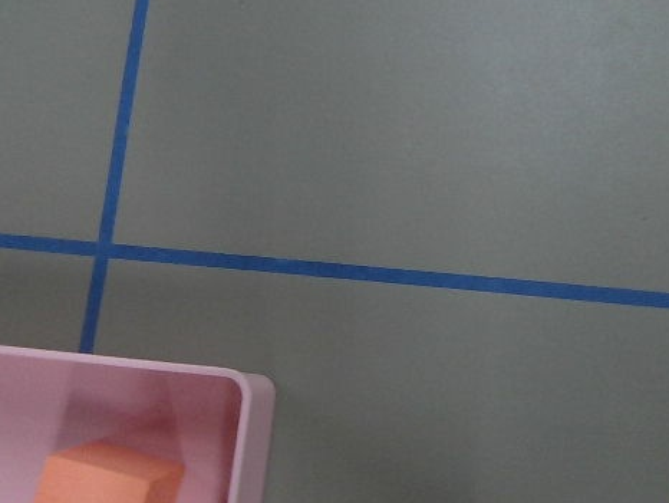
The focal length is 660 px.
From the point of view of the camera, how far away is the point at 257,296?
1.474 ft

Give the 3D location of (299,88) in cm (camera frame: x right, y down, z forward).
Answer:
(-2.5, -11.5, 46.4)

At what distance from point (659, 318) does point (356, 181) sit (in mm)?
216

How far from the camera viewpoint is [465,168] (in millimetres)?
441

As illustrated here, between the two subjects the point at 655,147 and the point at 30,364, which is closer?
the point at 655,147

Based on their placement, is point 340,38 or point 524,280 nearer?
point 524,280

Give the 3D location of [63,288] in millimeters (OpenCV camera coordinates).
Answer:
(-185, 25, 469)

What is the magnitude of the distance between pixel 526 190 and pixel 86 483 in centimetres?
31.8

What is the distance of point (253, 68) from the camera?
1.544 ft

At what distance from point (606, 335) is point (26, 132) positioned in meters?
0.424

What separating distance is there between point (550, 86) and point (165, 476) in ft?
1.144

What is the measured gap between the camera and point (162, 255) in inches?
18.22

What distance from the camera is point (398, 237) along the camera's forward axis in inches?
17.38

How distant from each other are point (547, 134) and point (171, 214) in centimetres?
26.3

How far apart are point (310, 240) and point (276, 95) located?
107 mm

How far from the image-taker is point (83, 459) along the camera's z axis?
1.285ft

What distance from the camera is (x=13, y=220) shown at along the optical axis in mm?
481

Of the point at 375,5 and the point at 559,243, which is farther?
the point at 375,5

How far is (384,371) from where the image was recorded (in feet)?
1.417

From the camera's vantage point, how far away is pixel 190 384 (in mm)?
446

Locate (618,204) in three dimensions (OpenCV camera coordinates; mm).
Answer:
(186, -31, 423)
